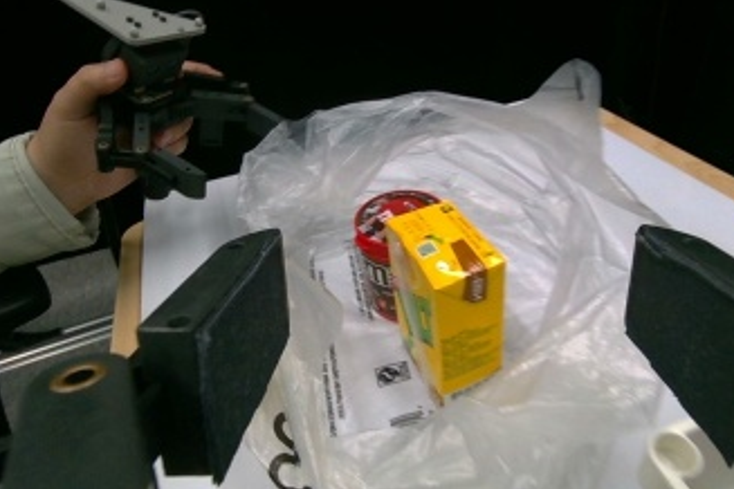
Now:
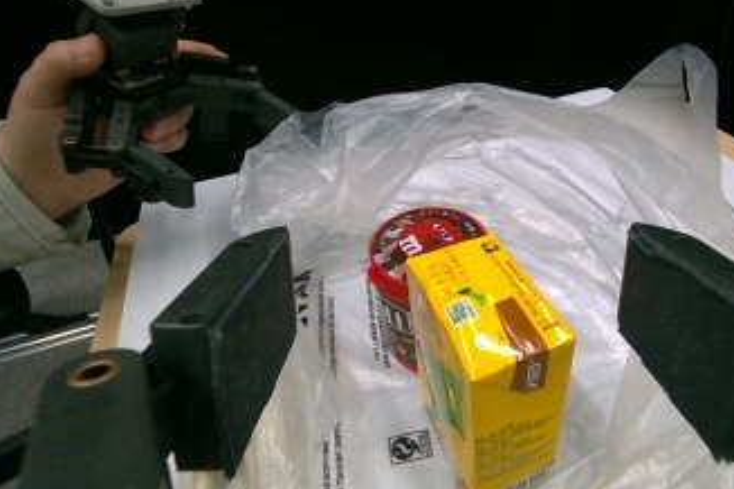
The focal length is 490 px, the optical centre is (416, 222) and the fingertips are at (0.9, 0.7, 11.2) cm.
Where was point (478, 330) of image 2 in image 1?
[439, 259]
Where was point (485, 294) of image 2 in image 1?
[443, 238]
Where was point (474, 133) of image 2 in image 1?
[431, 131]
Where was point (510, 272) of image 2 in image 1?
[461, 224]
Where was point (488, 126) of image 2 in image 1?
[441, 125]
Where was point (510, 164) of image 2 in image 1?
[461, 155]
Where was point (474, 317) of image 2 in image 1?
[436, 252]
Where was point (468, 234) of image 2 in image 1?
[430, 205]
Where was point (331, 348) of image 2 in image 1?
[323, 308]
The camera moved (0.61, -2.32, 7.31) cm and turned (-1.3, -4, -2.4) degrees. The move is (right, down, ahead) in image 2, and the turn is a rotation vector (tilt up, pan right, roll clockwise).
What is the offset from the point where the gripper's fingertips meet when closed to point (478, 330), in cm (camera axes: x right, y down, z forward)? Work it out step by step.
In image 1: (439, 259)
Lens distortion: small
With the camera's turn undone = (439, 259) rotated by (1.3, 4, 2.4) degrees = (472, 250)
Parallax in y = 250 - 330 = -80 px
Pixels from centre = 250 - 222 = 28 px
Depth = (focal length * move down - pixels from centre * move ahead) / parallax = (490 * (-2.32) - 28 * 7.31) / (-80) = (-1136.8 - 204.68) / (-80) = -1341.48 / (-80) = 16.8 cm
Right of the camera = (x - centre x) * depth / focal length = (478 - 416) * 16.8 / 490 = 2.1 cm
Down from the camera = (y - centre y) * depth / focal length = (330 - 222) * 16.8 / 490 = 3.7 cm
From the fingertips = (right, down, depth) - fingertips = (2.1, 3.7, 16.8) - (0.9, 0.7, 11.2) = (1.2, 3.0, 5.6) cm
Between the fingers? no
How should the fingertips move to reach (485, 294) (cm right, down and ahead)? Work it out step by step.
In image 1: (443, 238)
Lens distortion: small
With the camera's turn undone = (443, 238) rotated by (1.3, 4, 2.4) degrees = (477, 229)
Parallax in y = 229 - 294 = -65 px
Pixels from centre = 229 - 222 = 7 px
Depth = (focal length * move down - pixels from centre * move ahead) / parallax = (490 * (-2.32) - 7 * 7.31) / (-65) = (-1136.8 - 51.17) / (-65) = -1187.97 / (-65) = 18.3 cm
Right of the camera = (x - centre x) * depth / focal length = (485 - 416) * 18.3 / 490 = 2.6 cm
Down from the camera = (y - centre y) * depth / focal length = (294 - 222) * 18.3 / 490 = 2.7 cm
From the fingertips = (right, down, depth) - fingertips = (2.6, 2.7, 18.3) - (0.9, 0.7, 11.2) = (1.7, 2.0, 7.1) cm
Between the fingers? no
